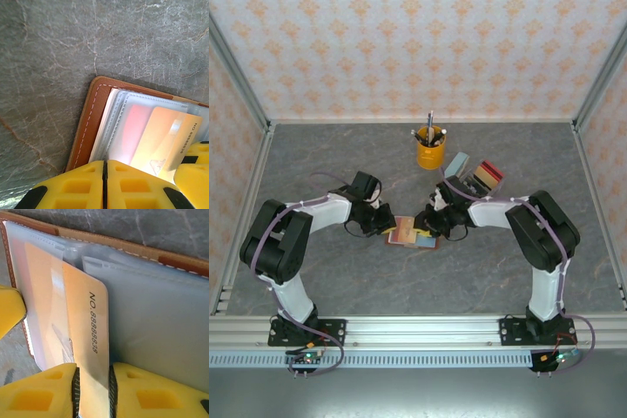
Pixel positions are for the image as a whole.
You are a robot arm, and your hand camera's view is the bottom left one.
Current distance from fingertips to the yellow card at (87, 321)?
2 cm.
